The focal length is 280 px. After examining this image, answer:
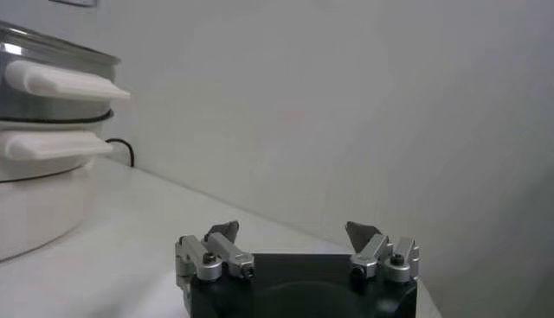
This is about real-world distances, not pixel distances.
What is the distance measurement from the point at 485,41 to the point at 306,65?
286mm

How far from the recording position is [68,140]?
267mm

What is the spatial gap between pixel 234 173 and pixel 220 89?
16.8 cm

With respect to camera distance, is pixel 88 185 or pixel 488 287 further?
pixel 488 287

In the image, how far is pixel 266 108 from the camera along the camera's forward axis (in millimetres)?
539

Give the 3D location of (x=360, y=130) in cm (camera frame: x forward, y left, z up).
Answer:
(50.8, -14.4, 5.3)

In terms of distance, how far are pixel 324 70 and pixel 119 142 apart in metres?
0.460

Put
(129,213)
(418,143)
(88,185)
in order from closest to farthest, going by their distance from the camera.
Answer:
(88,185)
(129,213)
(418,143)

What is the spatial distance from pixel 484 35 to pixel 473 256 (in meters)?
0.376

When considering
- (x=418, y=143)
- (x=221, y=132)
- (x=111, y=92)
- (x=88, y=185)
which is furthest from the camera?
(x=221, y=132)

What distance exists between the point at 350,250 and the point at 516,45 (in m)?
0.434

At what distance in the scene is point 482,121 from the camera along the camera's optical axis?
0.466m

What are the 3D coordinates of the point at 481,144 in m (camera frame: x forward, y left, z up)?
(0.472, -0.339, 0.026)

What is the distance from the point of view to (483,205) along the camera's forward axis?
0.488 meters

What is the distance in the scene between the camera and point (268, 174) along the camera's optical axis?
21.87 inches

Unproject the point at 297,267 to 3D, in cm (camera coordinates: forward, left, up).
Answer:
(15.6, -0.9, -5.9)

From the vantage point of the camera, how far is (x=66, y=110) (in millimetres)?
276

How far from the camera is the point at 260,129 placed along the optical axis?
54.8 cm

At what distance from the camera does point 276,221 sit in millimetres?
561

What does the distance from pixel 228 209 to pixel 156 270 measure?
0.747 ft

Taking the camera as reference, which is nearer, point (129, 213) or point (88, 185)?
point (88, 185)

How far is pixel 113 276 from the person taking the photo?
11.86 inches

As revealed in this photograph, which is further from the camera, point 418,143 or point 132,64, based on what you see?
point 132,64
